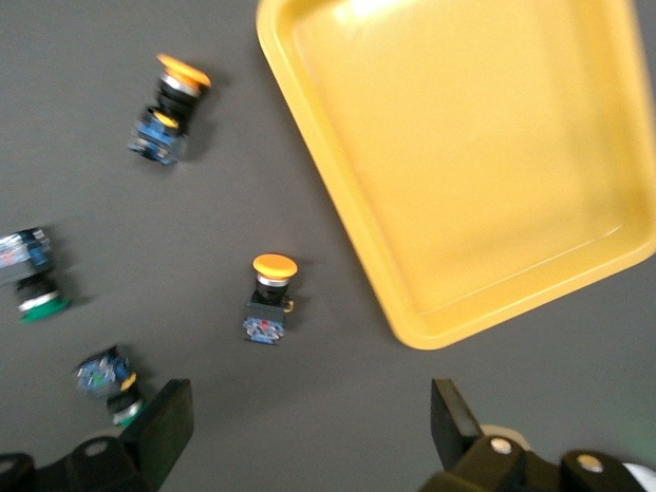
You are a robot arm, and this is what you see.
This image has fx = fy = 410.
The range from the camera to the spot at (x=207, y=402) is 43 cm.
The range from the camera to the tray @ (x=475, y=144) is 36 cm.
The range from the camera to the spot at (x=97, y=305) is 39 cm.
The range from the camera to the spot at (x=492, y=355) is 42 cm.
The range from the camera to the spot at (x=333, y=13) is 32 cm.
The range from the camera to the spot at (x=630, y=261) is 37 cm.
